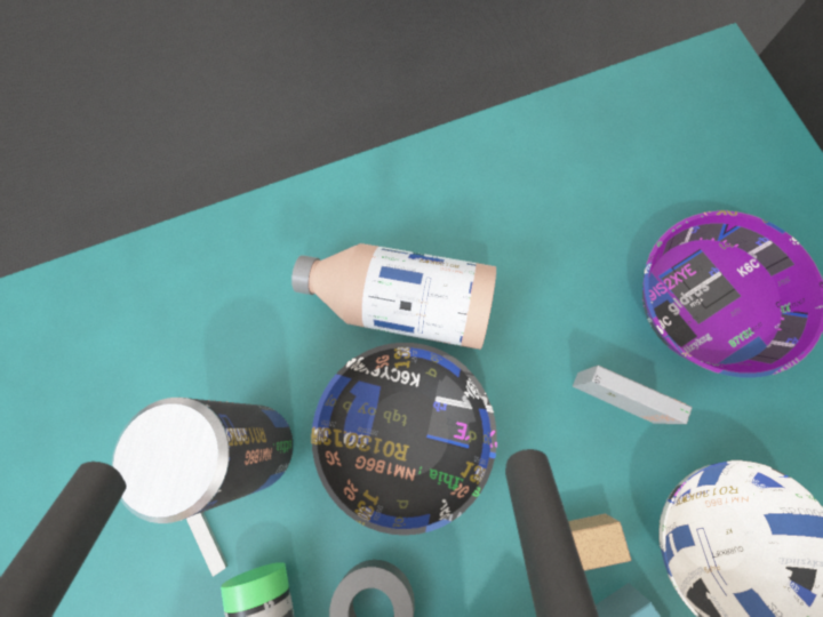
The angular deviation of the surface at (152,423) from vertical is 90°.
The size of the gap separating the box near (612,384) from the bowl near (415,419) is 0.070 m.
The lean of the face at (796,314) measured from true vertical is 20°.
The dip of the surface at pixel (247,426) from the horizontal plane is 90°.
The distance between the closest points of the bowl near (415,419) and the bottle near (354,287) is 0.008 m.
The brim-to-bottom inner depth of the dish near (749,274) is 0.027 m.
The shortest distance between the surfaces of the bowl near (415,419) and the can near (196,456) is 0.026 m.
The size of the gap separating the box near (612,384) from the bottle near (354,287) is 0.077 m.
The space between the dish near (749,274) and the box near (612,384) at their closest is 0.036 m.
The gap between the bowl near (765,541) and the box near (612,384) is 0.029 m.
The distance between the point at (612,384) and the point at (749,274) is 0.169 m.
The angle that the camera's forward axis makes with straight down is 14°.
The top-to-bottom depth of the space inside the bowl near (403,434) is 0.040 m.
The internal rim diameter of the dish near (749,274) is 0.123 m.
